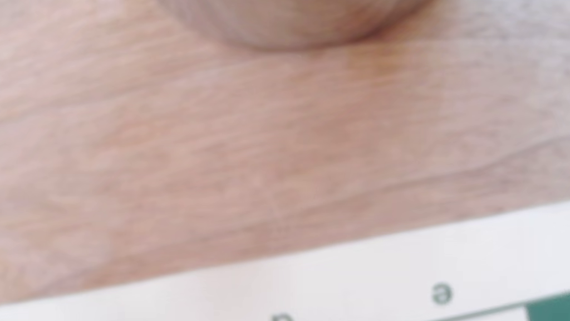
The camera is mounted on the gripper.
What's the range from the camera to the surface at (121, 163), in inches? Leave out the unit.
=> 7.0
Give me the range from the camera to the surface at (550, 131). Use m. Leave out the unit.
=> 0.166
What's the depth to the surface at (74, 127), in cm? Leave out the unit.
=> 18.2
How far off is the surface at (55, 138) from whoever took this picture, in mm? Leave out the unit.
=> 182
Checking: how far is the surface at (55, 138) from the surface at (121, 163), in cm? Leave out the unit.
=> 2.3
